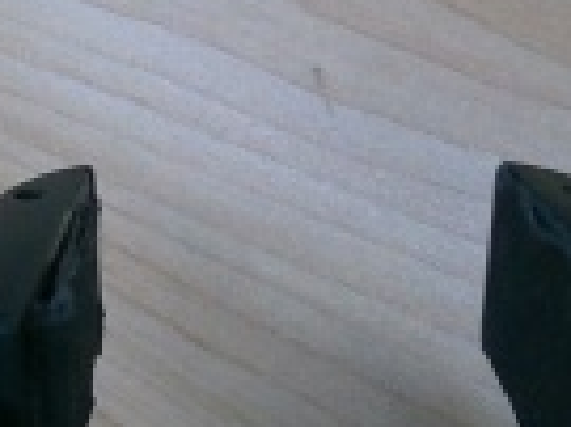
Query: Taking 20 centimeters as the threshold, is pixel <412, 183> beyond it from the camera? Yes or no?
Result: no
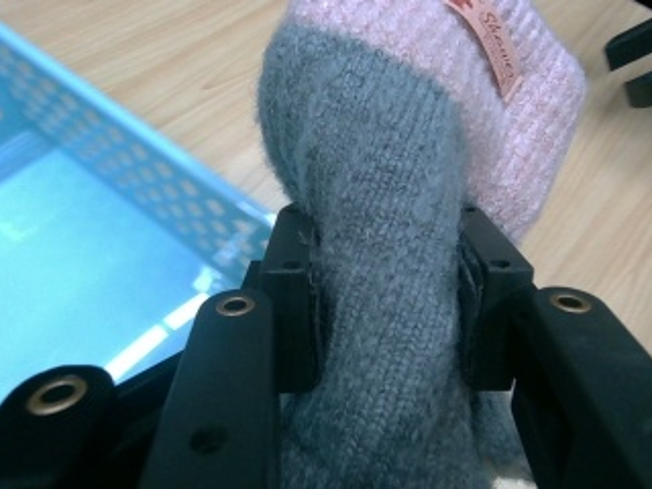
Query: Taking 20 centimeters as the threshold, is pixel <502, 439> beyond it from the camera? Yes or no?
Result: no
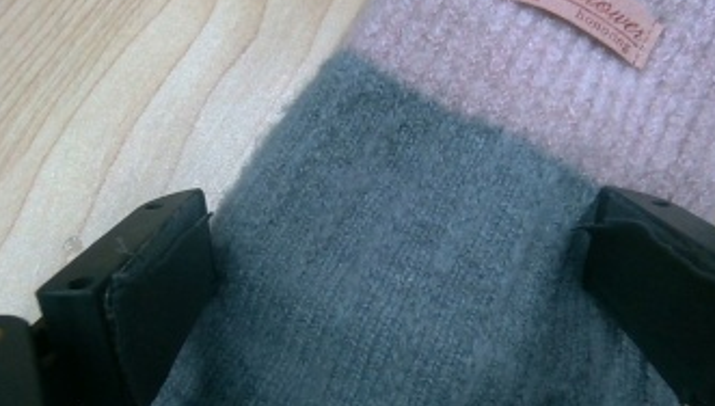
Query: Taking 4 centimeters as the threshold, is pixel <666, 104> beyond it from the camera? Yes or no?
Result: yes
